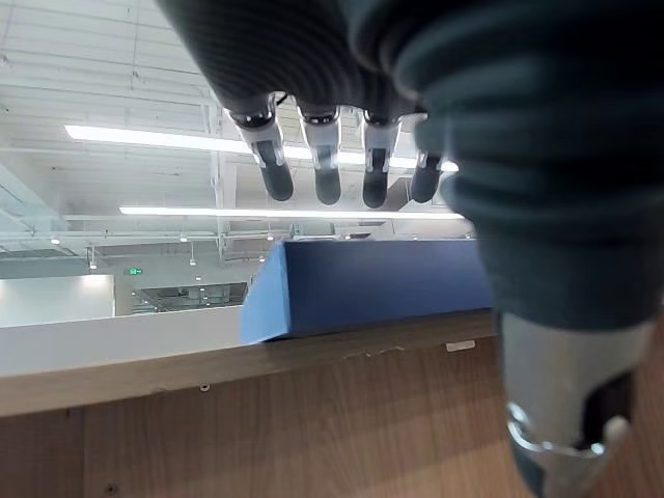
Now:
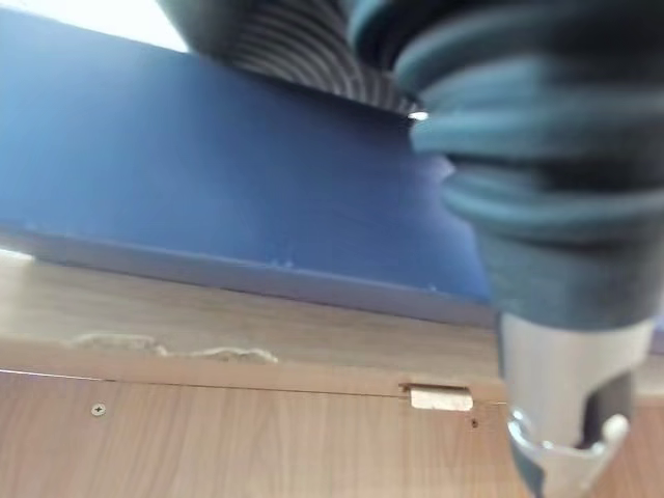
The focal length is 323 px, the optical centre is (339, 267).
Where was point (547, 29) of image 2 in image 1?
on the gripper
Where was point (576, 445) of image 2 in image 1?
on the gripper
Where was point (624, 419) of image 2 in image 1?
on the gripper
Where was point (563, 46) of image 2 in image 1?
on the gripper
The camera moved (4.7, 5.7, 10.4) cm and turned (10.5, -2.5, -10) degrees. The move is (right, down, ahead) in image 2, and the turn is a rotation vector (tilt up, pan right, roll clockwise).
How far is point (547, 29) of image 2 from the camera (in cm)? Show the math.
Match in image 1: it moves with the camera, so can't triangulate
Estimated depth ≈ 4.3 cm
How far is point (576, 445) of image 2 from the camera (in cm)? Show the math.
Match in image 1: it moves with the camera, so can't triangulate
Estimated depth ≈ 6.9 cm
